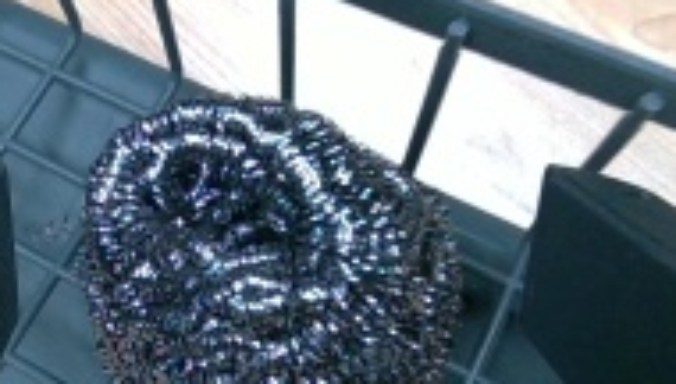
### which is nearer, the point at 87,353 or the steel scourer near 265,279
the steel scourer near 265,279

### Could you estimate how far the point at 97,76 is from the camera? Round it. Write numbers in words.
nineteen centimetres

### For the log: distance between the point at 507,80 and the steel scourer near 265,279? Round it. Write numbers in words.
fifteen centimetres

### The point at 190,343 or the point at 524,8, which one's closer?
the point at 190,343

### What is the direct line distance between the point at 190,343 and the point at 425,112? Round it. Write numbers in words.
six centimetres

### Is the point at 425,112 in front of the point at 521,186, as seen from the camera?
yes

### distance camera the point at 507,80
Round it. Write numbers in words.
twenty-three centimetres

